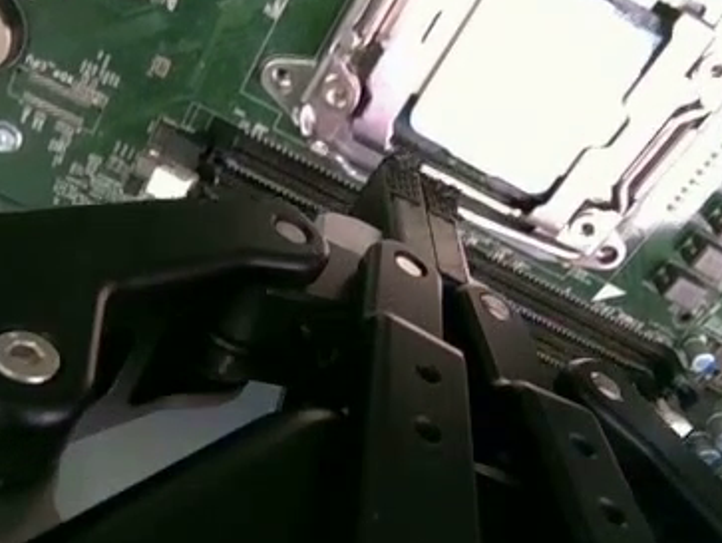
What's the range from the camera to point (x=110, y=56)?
17.8 centimeters
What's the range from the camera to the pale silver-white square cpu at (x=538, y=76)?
17.2 centimeters
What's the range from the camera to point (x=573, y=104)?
17.5 centimeters
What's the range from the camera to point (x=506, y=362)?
10.9 centimeters
